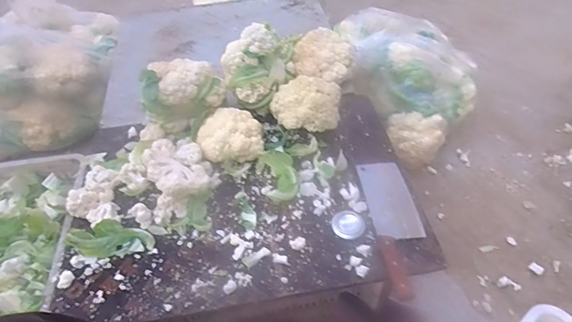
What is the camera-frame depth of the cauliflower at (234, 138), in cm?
86.9
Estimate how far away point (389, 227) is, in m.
0.74
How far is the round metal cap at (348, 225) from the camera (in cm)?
75.8
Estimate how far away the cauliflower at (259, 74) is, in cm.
91.6
